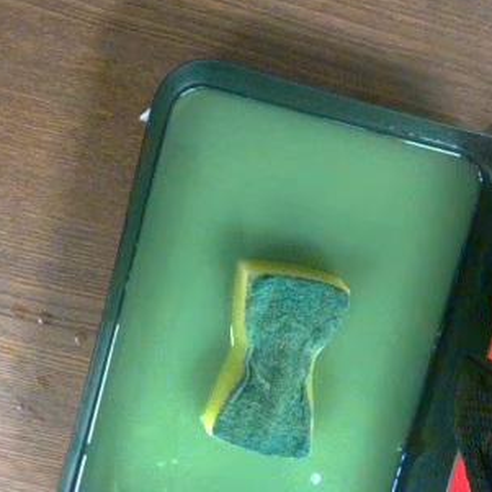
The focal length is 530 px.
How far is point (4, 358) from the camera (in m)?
0.289
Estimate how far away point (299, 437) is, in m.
0.269
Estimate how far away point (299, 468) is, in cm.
29.6
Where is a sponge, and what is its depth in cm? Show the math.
Pixel: (288, 298)
Edge pixels: (253, 450), (297, 267)
Size in the image = √((297 − 253)² + (450 − 267)²) = 188 px
True size ≈ 9.5 cm
Distance from the camera = focal length × true size ÷ size in the image = 530 × 9.5 ÷ 188 = 26.8 cm
